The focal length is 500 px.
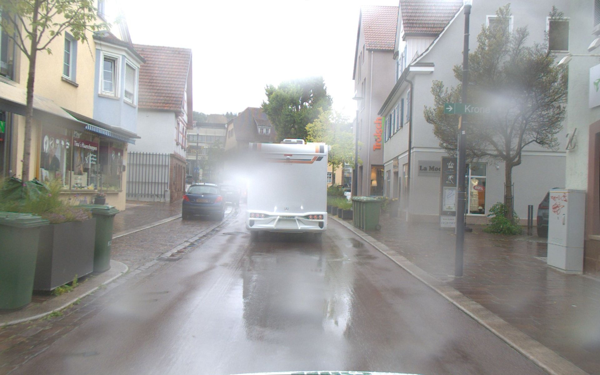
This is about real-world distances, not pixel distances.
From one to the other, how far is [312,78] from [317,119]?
364 inches

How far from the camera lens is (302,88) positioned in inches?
1582

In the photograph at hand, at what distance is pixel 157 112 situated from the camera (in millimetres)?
33126

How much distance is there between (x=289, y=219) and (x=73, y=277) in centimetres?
697

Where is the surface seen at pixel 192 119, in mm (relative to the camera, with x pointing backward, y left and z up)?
(-41685, 9309, 5144)

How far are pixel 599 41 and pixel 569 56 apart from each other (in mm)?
1020

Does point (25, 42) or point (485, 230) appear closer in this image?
point (25, 42)

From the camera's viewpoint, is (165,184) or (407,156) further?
(165,184)

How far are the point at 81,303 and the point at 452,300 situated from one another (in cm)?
488

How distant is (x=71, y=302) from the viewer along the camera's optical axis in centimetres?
640

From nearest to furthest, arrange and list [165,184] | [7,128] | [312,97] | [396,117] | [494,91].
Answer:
[7,128]
[494,91]
[396,117]
[165,184]
[312,97]

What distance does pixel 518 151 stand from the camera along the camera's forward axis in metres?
18.2

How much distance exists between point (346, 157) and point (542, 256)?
19.1m

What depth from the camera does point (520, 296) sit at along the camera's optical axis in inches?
277

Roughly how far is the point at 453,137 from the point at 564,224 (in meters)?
8.94

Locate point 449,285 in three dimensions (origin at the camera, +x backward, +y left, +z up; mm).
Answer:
(-7674, -2195, -1470)

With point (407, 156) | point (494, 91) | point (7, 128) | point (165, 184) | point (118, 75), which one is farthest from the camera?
point (165, 184)

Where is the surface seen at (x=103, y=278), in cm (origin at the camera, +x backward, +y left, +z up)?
(-811, 323, -144)

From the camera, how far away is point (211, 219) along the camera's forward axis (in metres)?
21.0

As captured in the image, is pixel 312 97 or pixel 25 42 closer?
pixel 25 42

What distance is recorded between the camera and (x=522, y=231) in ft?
60.1

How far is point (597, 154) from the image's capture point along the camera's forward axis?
897cm

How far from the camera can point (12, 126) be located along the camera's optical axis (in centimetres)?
1347
